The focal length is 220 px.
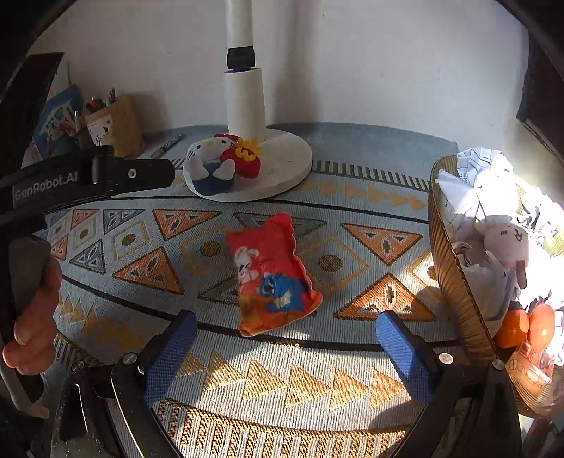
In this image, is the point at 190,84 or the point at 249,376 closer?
the point at 249,376

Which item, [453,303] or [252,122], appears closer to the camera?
[453,303]

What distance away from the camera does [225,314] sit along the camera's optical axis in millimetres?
145

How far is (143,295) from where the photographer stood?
0.151m

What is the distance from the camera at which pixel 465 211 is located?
0.109m

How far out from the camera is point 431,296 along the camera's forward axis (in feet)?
0.490

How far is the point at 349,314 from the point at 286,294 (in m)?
0.049

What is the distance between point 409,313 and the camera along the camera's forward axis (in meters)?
0.142

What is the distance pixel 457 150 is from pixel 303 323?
36.6 cm

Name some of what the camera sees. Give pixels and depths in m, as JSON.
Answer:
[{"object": "snack packet", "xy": [271, 275], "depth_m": 0.139}]

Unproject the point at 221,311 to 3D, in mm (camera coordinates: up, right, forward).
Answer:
(-44, -44, 146)

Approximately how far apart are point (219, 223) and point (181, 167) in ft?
0.446

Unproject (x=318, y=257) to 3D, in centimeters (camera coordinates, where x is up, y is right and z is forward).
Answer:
(-0.6, 2.8, 17.3)

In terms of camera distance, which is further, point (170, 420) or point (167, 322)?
point (167, 322)

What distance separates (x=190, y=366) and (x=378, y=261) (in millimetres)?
165

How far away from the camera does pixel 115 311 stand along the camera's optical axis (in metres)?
0.139

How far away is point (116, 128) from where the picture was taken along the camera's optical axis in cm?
23.1

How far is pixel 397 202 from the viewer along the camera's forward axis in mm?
216
